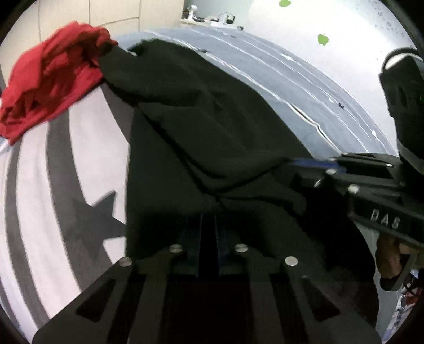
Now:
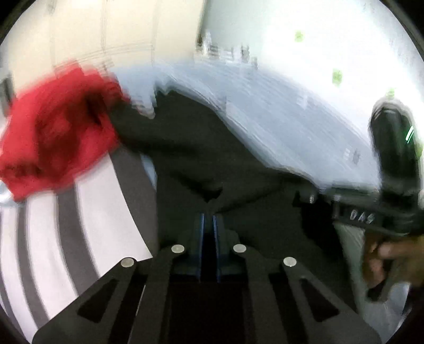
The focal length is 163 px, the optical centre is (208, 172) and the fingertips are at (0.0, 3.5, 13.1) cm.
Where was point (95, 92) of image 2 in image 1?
[90, 37]
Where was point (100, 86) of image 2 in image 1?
[94, 32]
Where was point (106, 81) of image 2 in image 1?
[100, 29]
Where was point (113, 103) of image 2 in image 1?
[104, 46]
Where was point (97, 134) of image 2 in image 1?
[89, 72]
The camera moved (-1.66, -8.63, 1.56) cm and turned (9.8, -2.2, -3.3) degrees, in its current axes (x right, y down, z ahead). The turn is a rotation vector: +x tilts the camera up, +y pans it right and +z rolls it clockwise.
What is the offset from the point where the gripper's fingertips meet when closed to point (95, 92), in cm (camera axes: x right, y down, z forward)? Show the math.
In image 1: (90, 37)
Lens distortion: too large to triangulate
Depth ≈ 16.0 cm
Right of the camera ≈ -15.2 cm
Down from the camera ≈ -10.8 cm
From the fingertips = (right, down, depth) − fingertips = (-15.2, -10.8, 16.0) − (0.0, 3.5, 13.1) = (-15.2, -14.3, 2.9) cm
Between the fingers? no
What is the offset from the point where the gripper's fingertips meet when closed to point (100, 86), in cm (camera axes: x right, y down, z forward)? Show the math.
In image 1: (94, 32)
Lens distortion: too large to triangulate
Depth ≈ 16.4 cm
Right of the camera ≈ -15.0 cm
Down from the camera ≈ -11.9 cm
From the fingertips = (right, down, depth) − fingertips = (-15.0, -11.9, 16.4) − (0.0, 3.5, 13.1) = (-15.0, -15.4, 3.3) cm
Between the fingers? no
